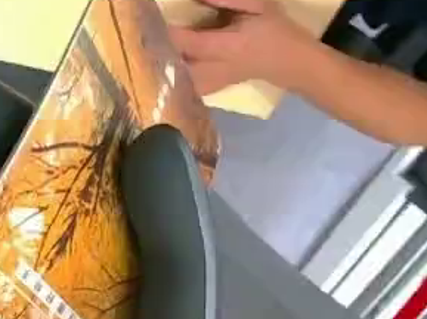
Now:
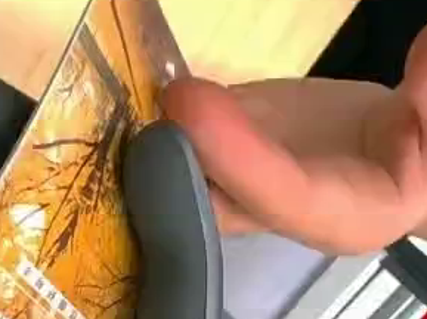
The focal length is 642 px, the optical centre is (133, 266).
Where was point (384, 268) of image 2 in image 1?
[411, 201]
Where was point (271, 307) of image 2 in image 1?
[295, 252]
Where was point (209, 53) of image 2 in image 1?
out of view
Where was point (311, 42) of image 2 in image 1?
out of view
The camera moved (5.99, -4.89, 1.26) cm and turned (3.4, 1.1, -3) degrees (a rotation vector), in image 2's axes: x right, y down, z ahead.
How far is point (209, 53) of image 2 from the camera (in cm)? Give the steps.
In image 1: out of view, so can't triangulate
Depth by eye ≈ 50.9 cm
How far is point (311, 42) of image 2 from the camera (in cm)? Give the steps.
In image 1: out of view, so can't triangulate
Depth by eye ≈ 57.9 cm
